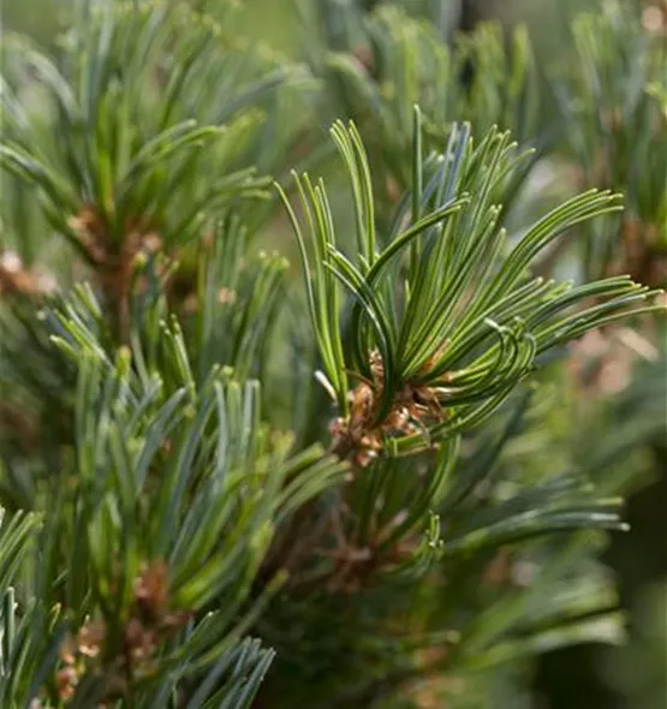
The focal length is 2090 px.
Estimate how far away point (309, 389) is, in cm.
39.1
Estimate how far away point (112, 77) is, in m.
0.392
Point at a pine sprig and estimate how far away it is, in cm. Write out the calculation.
Position in the image: (440, 295)
Endpoints: (335, 439), (595, 190)
Span in pixels = √((595 - 335)² + (439 - 190)²) = 360 px
Actual span ≈ 5.5 cm
Depth = focal length × actual span / span in pixels = 2090 × 5.5 / 360 = 31.9 cm
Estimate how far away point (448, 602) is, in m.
0.427
